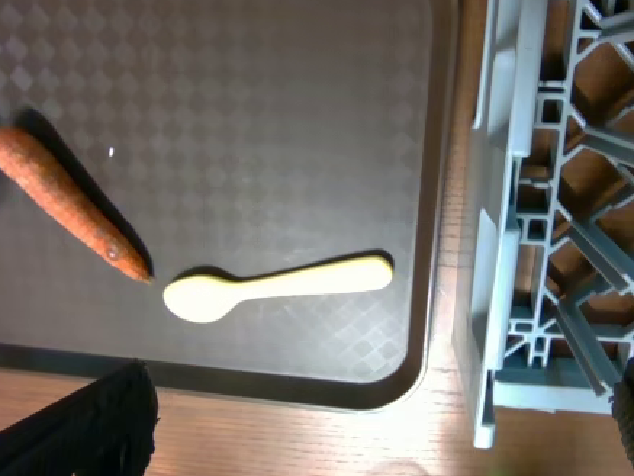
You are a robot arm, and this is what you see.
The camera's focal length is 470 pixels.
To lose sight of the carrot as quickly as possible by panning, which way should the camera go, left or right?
right
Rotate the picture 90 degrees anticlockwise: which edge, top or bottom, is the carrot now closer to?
bottom
